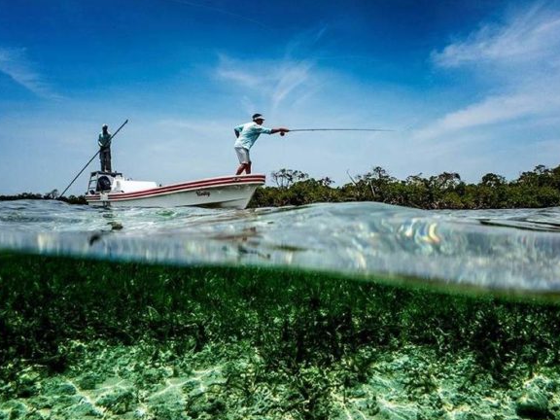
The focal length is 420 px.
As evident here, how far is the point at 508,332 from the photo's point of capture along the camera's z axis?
7.01m

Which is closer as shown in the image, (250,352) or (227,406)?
(227,406)

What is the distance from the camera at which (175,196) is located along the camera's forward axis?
17.8 meters

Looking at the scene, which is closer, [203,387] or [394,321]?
[203,387]

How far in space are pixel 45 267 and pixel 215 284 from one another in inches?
231

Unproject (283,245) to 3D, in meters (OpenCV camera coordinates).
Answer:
(0.09, 0.82, 9.66)

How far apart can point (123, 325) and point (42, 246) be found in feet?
16.0

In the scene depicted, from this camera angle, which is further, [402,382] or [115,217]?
[115,217]

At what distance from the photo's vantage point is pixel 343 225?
8515 mm

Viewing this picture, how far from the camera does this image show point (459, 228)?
792 centimetres

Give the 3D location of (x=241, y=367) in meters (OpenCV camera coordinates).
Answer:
(-0.57, 2.34, 6.26)

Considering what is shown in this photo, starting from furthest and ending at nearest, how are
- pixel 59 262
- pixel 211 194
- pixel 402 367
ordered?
pixel 211 194, pixel 59 262, pixel 402 367

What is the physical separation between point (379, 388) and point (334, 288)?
5838mm

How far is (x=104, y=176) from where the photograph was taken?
76.2ft

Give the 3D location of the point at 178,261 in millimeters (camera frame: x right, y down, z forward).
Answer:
(-2919, 1467, 12067)

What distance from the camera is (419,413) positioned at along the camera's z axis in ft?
17.4

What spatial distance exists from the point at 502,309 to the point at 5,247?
12.3 meters

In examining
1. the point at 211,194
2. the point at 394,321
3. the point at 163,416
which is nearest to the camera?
the point at 163,416

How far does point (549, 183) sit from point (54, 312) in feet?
128

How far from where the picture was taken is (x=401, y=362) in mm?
6502

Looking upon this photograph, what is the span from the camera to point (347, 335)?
7032 mm

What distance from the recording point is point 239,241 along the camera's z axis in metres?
9.73

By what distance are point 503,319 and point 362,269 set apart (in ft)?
12.0
